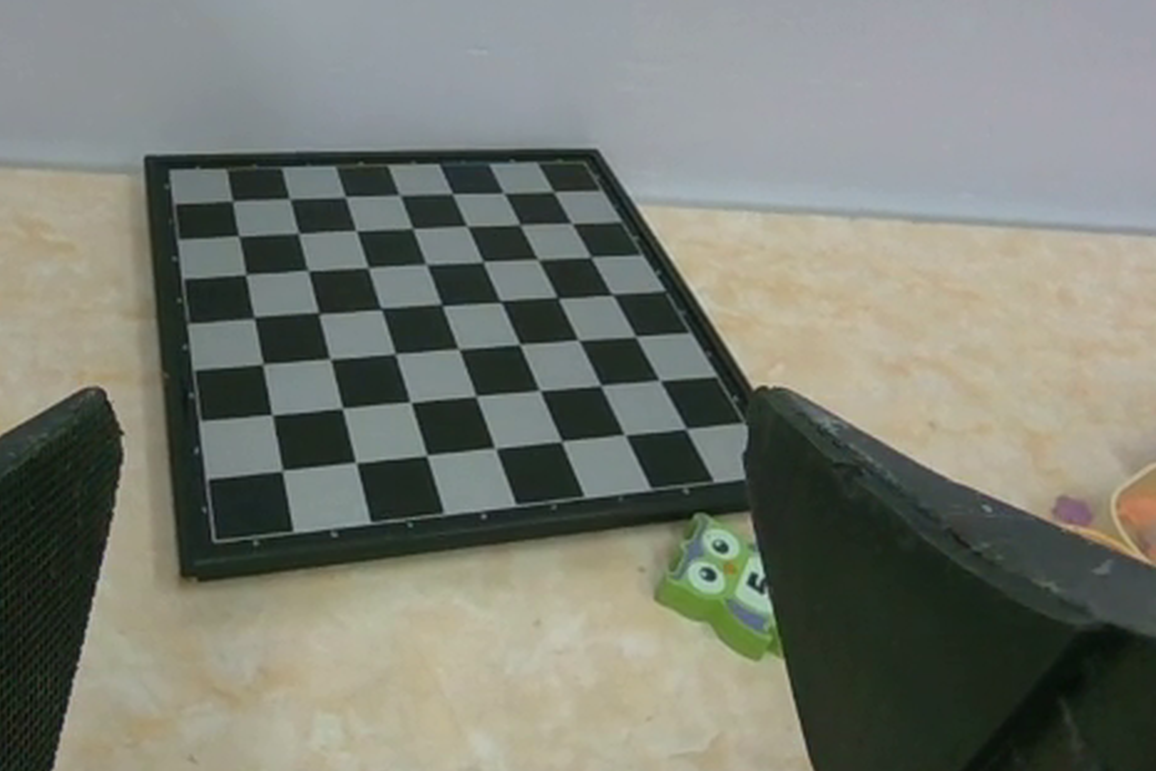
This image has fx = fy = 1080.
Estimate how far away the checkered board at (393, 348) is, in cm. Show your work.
Physical size ≈ 31.2 cm
Endpoints: (165, 368), (708, 321)
Apparent size = √((708 − 165)² + (368 − 321)²) = 545 px
Depth = focal length × physical size / apparent size = 1080 × 31.2 / 545 = 61.8 cm
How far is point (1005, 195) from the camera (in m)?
0.830
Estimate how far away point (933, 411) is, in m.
0.636
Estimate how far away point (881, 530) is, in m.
0.105
